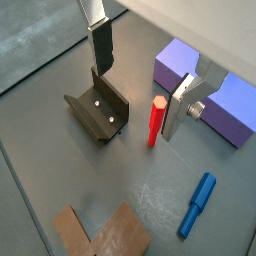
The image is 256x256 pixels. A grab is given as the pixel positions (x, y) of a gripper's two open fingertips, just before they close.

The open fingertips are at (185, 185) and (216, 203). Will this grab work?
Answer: Yes

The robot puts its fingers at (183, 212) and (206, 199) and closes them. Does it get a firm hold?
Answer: No

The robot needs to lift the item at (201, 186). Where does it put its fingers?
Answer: [[184, 193], [206, 217]]

